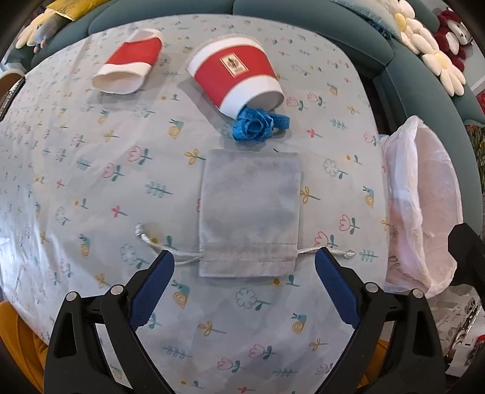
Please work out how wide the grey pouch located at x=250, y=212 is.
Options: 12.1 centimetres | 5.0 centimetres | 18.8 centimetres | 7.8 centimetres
7.8 centimetres
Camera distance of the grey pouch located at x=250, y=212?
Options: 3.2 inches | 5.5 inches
5.5 inches
